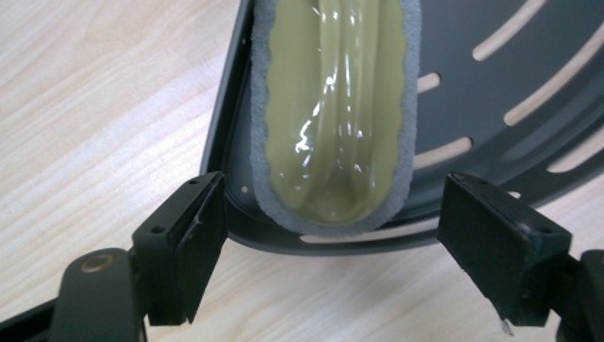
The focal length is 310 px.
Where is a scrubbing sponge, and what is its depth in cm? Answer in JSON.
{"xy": [336, 46], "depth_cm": 12.8}
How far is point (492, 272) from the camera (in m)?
0.075
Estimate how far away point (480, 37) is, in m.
0.167
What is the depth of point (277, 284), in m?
0.183
